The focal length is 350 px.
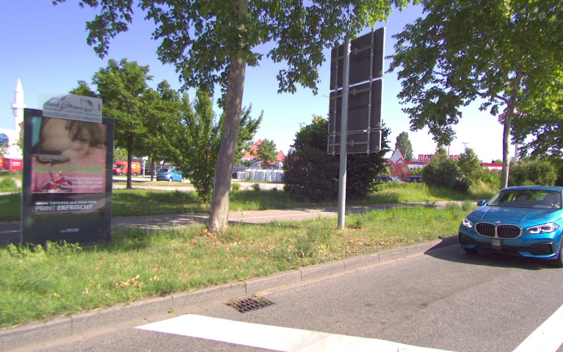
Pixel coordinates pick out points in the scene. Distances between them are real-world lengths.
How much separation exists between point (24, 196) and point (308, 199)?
1172cm

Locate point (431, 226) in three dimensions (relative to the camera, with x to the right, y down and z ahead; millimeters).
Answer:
(4367, 1407, 10047)

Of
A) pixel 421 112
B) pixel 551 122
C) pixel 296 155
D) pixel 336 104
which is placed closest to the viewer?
pixel 336 104

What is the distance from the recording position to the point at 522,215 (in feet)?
21.1

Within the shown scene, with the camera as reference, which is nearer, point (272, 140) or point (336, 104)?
point (336, 104)

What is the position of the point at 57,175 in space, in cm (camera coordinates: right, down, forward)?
(-402, 0, 649)

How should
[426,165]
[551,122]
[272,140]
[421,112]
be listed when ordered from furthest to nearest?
[272,140] > [426,165] > [551,122] > [421,112]

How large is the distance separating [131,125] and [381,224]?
47.9 ft

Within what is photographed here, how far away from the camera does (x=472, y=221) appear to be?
7192 millimetres

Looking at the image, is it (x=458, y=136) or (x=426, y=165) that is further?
(x=426, y=165)

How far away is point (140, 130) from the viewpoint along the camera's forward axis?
60.7 feet

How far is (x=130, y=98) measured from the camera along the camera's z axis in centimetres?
1887

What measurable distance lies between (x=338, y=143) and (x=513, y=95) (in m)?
11.3

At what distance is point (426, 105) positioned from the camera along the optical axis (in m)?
16.0

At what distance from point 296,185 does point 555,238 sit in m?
13.0

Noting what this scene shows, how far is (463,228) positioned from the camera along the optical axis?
23.4 ft

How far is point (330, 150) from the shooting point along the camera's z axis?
10009mm

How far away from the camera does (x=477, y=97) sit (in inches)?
647

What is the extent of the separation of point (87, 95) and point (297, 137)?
36.9 feet

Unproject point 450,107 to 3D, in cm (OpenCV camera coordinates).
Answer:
(924, -357, 1883)

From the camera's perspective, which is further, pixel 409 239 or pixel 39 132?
pixel 409 239

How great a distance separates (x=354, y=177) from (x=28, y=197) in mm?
15288

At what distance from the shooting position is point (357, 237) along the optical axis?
800cm
